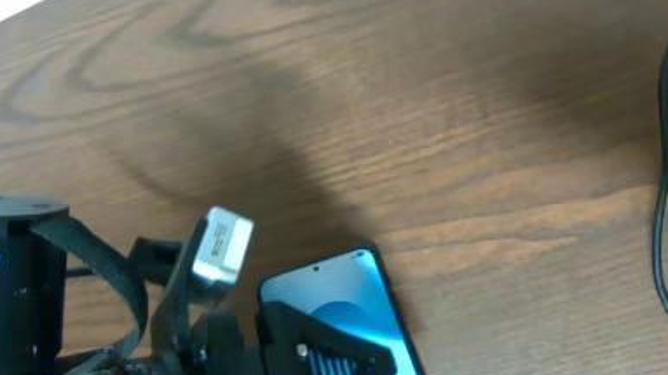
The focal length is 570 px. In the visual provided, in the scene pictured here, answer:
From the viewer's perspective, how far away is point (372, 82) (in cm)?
39.4

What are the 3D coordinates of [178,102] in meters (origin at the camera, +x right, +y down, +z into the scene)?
(-0.121, -0.068, 0.464)

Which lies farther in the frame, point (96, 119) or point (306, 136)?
point (96, 119)

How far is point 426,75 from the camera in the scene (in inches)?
14.87

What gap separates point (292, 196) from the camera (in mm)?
398

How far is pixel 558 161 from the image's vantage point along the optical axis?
326 millimetres

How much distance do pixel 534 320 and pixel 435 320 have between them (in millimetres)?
58

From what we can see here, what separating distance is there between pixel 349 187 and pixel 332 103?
0.065 meters

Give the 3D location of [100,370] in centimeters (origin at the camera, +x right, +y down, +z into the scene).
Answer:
(-3.7, 2.9, 9.5)

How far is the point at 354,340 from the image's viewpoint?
288 millimetres

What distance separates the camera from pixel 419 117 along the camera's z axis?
37.2cm

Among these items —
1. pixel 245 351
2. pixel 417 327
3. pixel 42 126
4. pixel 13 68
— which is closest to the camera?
pixel 245 351

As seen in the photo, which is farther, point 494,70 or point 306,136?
point 306,136

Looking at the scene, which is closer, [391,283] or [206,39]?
[391,283]

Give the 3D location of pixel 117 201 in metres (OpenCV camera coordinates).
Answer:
(-0.167, 0.011, 0.463)

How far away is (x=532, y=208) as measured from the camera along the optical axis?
326mm

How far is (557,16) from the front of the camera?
1.145ft

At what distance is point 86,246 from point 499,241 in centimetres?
21.8

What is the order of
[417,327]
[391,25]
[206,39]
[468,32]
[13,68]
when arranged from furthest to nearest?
[13,68], [206,39], [391,25], [468,32], [417,327]

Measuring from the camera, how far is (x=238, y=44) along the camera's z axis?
0.454 metres

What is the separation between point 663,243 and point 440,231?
0.415ft

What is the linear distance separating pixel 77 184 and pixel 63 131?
0.055 metres

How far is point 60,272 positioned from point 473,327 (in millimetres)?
214
